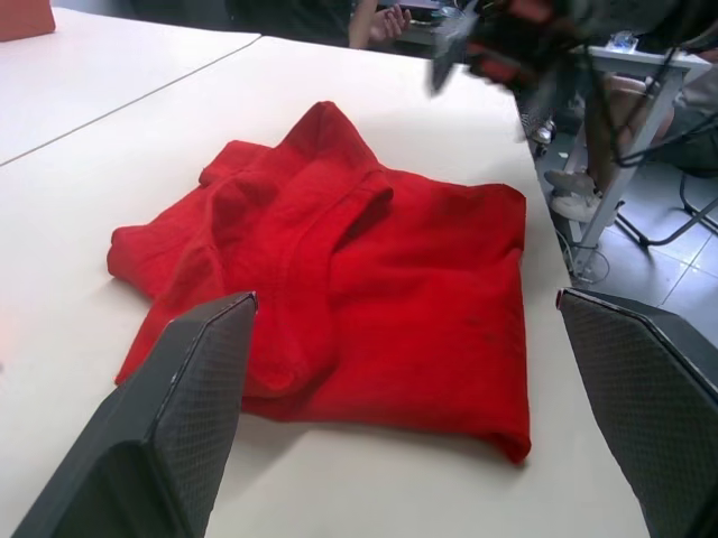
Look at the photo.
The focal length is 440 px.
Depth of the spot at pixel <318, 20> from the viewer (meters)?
0.947 m.
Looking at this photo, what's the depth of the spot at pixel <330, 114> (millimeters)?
309 mm.
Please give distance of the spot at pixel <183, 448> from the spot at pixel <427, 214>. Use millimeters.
226 mm.
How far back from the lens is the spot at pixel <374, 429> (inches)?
6.5 in.
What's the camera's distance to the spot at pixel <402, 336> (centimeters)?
19.0 cm.
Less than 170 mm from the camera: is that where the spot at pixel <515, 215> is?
No.
